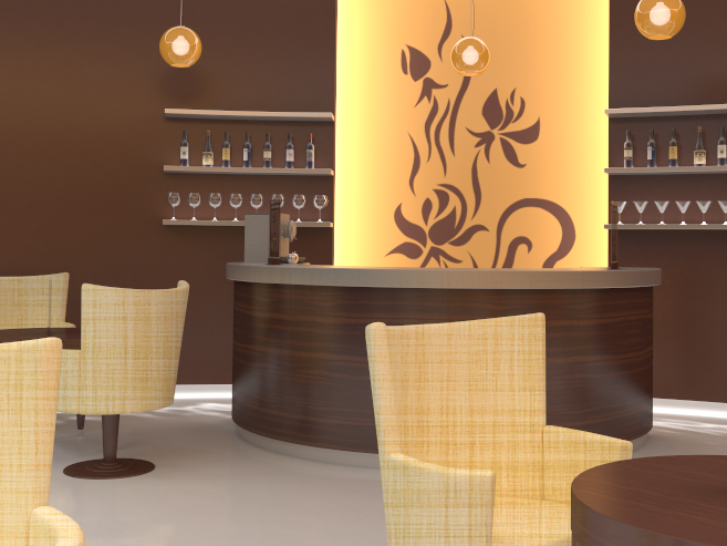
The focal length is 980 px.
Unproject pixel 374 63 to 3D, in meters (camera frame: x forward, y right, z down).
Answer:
(8.68, 0.10, -1.87)

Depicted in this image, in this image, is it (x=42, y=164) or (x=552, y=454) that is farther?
(x=42, y=164)

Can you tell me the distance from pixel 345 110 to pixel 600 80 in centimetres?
225

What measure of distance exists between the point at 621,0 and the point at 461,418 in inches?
212

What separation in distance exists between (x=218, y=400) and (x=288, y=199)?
1.69m

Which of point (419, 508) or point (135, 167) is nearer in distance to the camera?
point (419, 508)

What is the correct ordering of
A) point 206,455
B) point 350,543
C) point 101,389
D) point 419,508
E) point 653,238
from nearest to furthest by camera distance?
point 419,508
point 350,543
point 101,389
point 206,455
point 653,238

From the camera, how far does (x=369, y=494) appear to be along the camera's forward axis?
4.91 meters

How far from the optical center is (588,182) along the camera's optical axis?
829 cm

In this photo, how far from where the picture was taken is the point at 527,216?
842cm

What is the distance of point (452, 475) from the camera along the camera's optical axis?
95.5 inches

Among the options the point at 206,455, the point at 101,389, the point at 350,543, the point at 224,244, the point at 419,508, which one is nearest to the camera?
the point at 419,508

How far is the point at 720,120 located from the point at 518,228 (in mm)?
1972

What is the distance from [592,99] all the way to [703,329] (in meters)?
2.22

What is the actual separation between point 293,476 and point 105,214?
3.39 m

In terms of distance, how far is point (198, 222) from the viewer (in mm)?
7703

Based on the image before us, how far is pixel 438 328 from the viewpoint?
3011mm

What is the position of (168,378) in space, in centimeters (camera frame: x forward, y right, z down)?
(531, -104, 56)

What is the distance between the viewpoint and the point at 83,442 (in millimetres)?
6147

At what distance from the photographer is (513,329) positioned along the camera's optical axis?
3.07 metres

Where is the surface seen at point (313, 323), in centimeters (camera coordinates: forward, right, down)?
(560, -28, 29)

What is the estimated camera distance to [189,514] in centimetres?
454

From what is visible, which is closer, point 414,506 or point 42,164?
point 414,506
